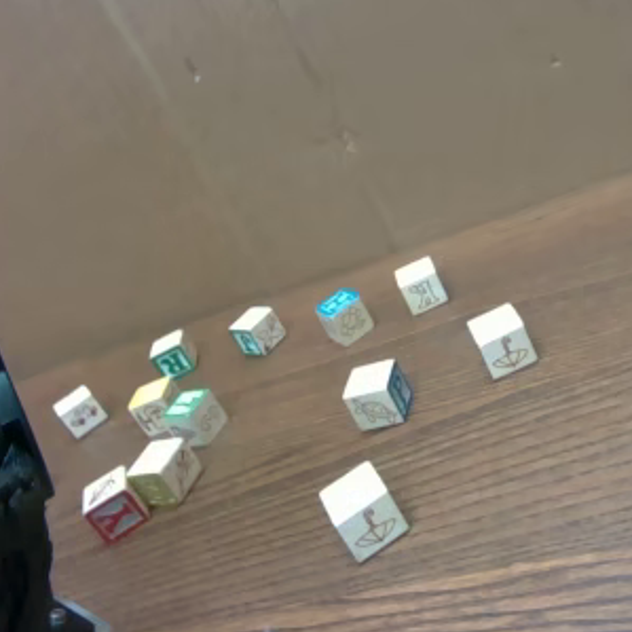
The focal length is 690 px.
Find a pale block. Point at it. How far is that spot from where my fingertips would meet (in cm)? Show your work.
Where the fingertips would meet: at (406, 511), depth ≈ 9.5 cm
Pale block: at (368, 523), depth ≈ 33.3 cm
Ahead = object depth − fingertip depth = 33.3 − 9.5 = 23.8 cm
Right of the fingertips ≈ -1.9 cm
Down from the fingertips ≈ 9.3 cm
Straight-line distance = √(ahead² + right² + down²) = √(23.8² + (-1.9)² + 9.3²) = 25.6 cm
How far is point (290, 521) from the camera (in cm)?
39.0
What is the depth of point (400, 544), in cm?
34.0
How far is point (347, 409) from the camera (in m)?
0.461
